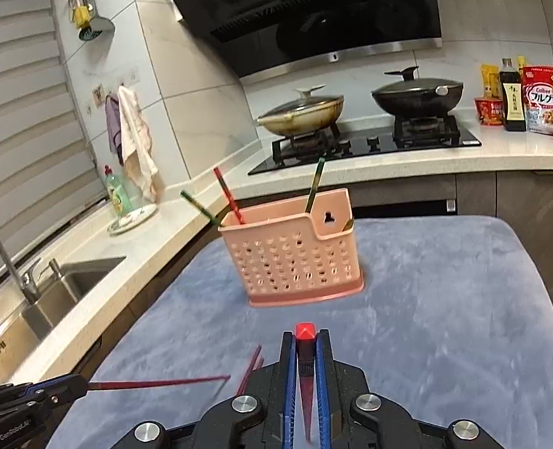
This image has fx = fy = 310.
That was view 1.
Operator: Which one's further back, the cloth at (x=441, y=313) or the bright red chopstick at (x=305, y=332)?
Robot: cloth
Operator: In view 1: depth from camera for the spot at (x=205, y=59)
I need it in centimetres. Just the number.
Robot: 115.2
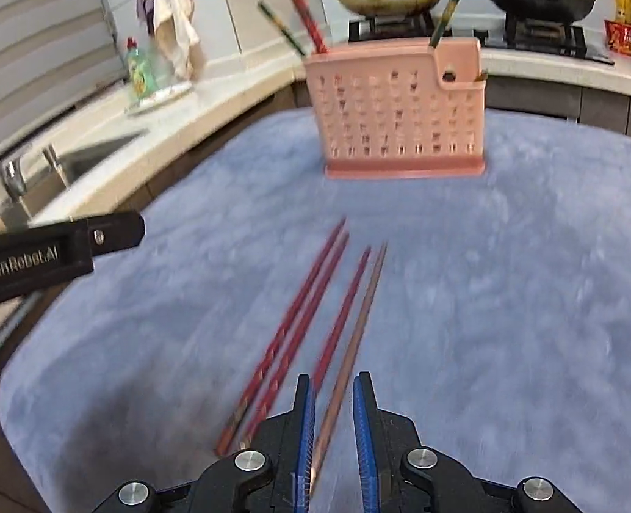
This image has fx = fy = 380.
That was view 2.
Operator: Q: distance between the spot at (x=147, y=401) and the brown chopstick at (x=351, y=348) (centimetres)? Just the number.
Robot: 15.4
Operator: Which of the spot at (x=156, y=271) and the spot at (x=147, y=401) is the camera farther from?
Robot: spot at (x=156, y=271)
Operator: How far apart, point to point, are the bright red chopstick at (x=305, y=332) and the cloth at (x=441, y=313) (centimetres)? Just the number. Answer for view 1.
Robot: 32.5
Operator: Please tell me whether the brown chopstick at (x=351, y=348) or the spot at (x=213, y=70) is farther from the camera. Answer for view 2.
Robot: spot at (x=213, y=70)
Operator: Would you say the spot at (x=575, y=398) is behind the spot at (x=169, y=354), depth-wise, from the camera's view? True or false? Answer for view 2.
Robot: false
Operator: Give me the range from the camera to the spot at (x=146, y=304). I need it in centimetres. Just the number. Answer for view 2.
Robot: 32.7
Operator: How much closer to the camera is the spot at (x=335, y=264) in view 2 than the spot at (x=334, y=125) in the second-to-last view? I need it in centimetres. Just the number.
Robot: 89.6
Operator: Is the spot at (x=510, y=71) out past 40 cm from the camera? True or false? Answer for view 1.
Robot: true
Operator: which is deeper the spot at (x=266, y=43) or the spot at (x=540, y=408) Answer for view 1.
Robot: spot at (x=266, y=43)
